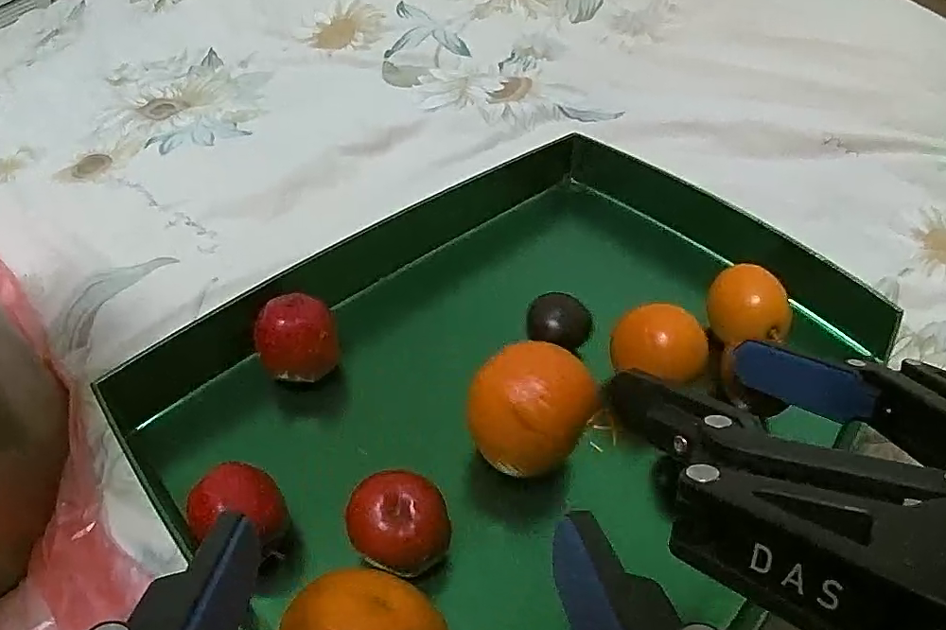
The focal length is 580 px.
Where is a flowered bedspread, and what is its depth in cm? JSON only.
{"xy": [398, 19], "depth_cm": 48.4}
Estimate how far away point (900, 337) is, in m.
0.223
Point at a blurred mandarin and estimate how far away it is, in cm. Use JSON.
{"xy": [533, 407], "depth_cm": 16.8}
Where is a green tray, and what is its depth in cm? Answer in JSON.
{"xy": [474, 189], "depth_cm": 28.8}
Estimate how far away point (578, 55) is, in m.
0.440
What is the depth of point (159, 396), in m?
0.224
